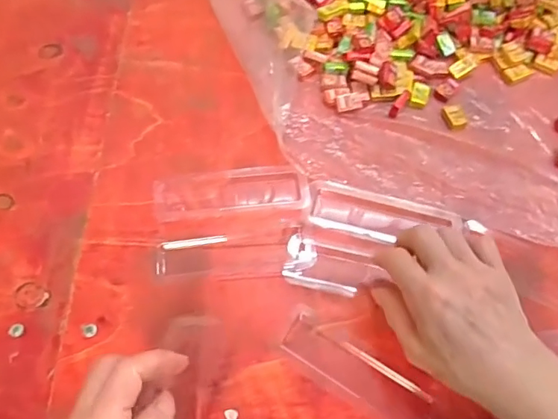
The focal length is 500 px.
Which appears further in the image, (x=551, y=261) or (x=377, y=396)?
(x=551, y=261)

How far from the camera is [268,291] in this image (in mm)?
412

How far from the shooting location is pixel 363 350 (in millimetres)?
395

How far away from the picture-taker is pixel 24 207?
444mm

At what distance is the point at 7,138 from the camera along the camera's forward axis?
18.83 inches

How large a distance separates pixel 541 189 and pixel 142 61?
41.7cm

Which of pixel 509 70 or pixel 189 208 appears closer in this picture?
pixel 189 208

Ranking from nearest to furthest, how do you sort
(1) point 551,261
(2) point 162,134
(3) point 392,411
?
(3) point 392,411, (1) point 551,261, (2) point 162,134

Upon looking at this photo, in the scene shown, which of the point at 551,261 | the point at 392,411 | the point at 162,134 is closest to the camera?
the point at 392,411

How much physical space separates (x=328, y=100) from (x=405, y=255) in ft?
0.690

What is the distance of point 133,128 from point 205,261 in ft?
0.529

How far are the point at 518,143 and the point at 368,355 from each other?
26.0cm

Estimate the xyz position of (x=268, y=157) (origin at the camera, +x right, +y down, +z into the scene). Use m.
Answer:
(-0.010, -0.050, 0.471)

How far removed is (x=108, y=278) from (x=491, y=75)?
1.412 ft

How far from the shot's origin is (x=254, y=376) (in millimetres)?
384

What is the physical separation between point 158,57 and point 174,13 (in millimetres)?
68

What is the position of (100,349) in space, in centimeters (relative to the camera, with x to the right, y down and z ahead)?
(-14.1, 11.1, 39.0)

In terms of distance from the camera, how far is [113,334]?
1.297ft

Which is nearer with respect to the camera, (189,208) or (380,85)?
(189,208)

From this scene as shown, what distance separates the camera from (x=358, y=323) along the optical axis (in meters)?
0.402

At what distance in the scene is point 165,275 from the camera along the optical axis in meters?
0.416

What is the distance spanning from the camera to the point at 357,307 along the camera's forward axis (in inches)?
16.00

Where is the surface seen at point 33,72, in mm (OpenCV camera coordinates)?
(-258, -143, 518)
